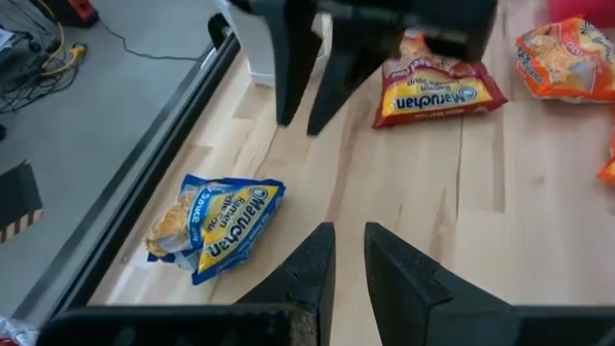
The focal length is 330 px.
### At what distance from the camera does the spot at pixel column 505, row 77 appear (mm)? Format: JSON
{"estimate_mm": 413}

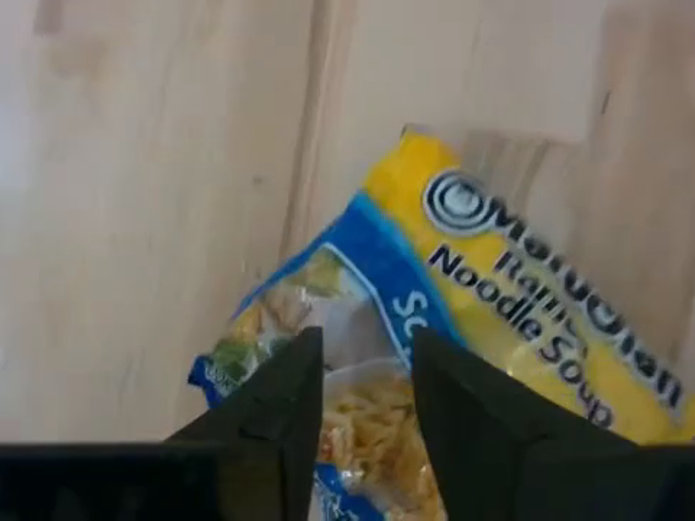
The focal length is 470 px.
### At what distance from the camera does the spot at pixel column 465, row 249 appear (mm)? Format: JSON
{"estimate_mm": 138}

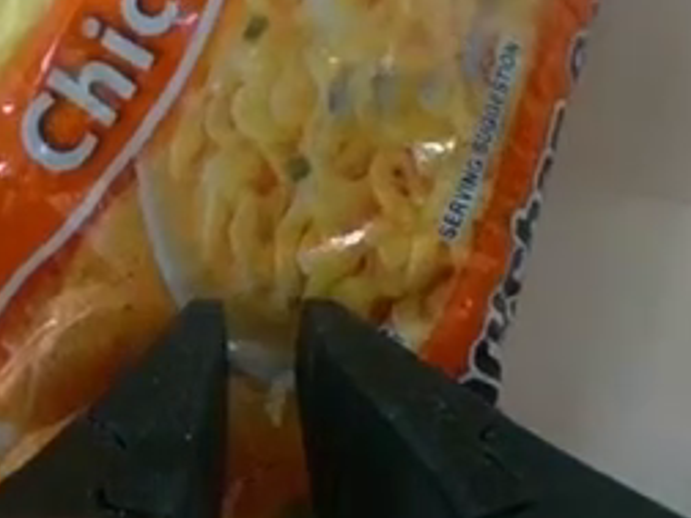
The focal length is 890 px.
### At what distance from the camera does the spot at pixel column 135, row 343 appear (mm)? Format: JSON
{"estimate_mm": 98}

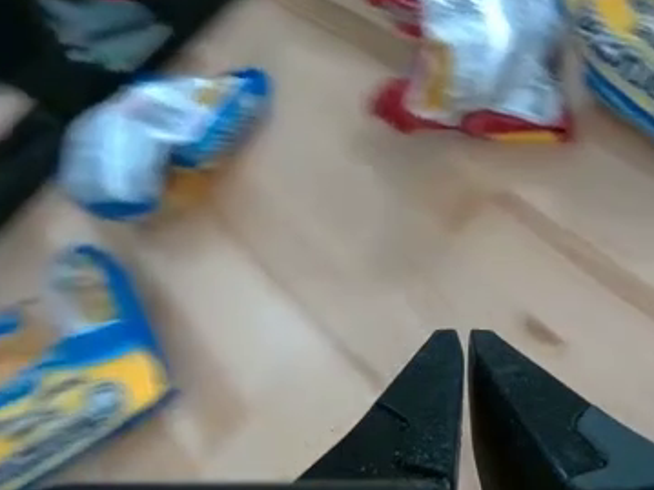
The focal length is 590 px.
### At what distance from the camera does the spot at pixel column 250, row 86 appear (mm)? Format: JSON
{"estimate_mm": 400}

